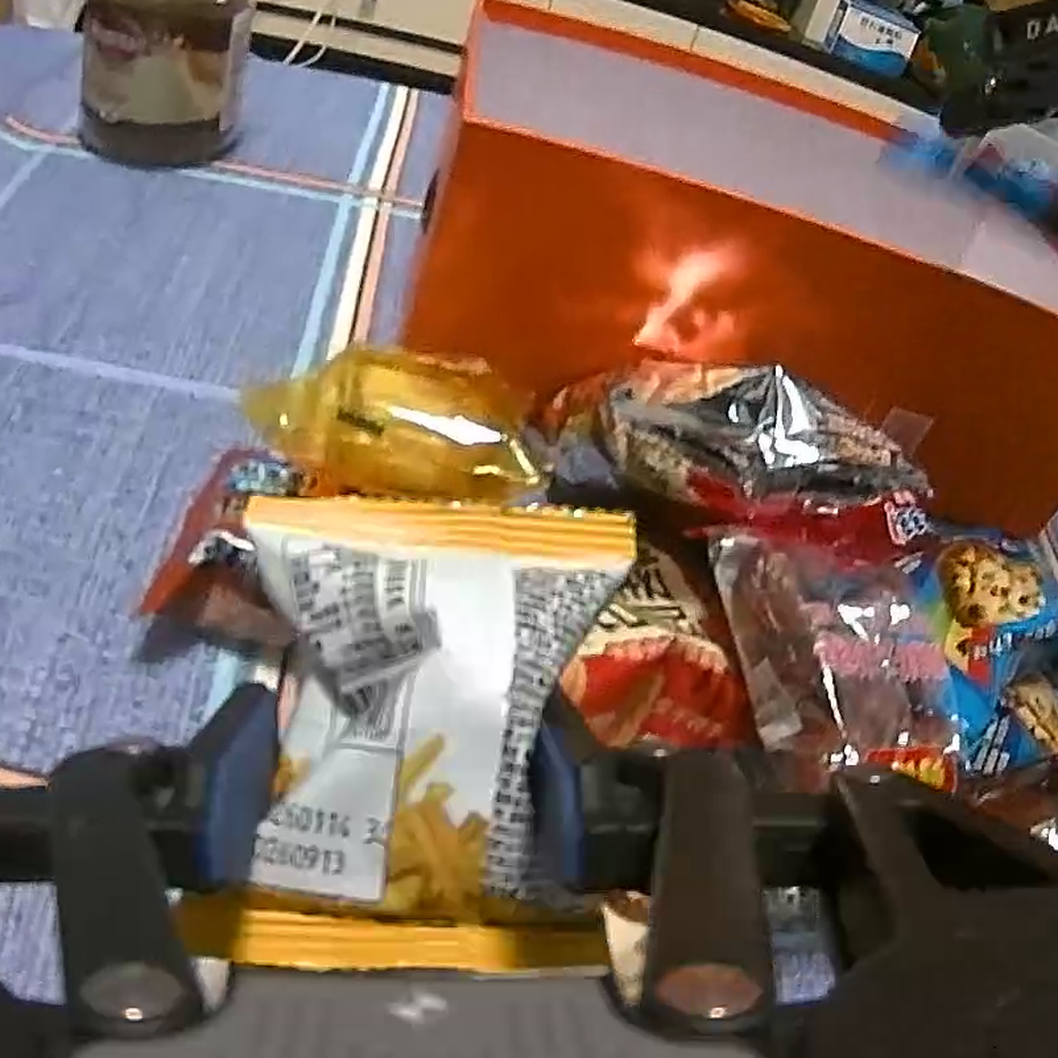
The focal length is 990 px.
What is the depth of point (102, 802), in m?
0.086
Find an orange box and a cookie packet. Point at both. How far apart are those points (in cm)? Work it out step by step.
Orange box: at (632, 198), depth ≈ 29.5 cm
Cookie packet: at (383, 418), depth ≈ 23.6 cm
Offset across the image ≈ 10.3 cm
Depth offset = 29.5 - 23.6 = 5.9 cm
Straight-line distance = sqrt(offset across the image^2 + depth offset^2) = sqrt(10.3^2 + 5.9^2) = 11.9 cm
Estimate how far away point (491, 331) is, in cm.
33.1
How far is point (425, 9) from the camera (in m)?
1.485
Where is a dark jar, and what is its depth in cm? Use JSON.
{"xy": [170, 1], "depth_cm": 38.8}
